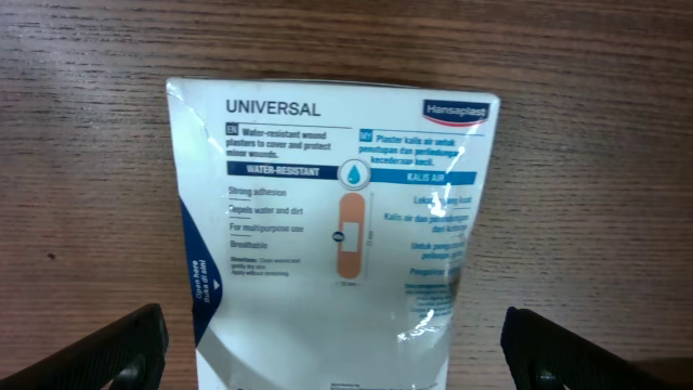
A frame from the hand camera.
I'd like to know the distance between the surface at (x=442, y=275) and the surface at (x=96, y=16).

They're about 13.4 cm apart.

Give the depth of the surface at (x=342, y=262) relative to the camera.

I'd estimate 9.6 cm.

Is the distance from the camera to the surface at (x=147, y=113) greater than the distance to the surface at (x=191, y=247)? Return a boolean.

true

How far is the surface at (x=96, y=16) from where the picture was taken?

Roughly 11.2 cm.

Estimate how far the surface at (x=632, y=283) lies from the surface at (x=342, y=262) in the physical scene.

My estimate is 13.7 cm.

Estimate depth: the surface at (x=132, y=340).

Roughly 7.8 cm from the viewpoint.

